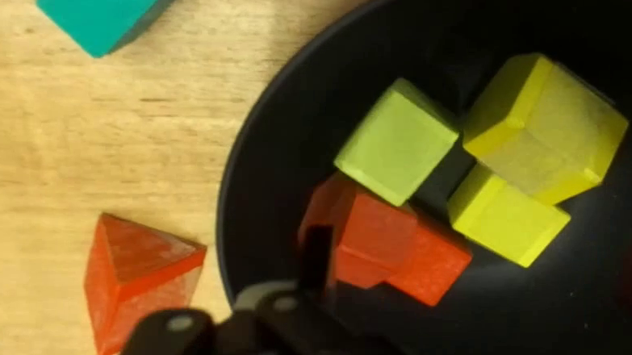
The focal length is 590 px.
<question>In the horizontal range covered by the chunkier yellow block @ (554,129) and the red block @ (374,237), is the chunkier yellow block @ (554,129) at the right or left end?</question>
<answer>right</answer>
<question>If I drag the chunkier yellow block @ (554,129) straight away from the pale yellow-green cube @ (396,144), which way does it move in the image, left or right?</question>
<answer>right</answer>
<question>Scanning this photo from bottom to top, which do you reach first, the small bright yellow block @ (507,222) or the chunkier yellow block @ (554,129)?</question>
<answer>the small bright yellow block</answer>
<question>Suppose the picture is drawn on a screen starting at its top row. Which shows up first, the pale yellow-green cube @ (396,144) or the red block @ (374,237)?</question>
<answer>the pale yellow-green cube</answer>
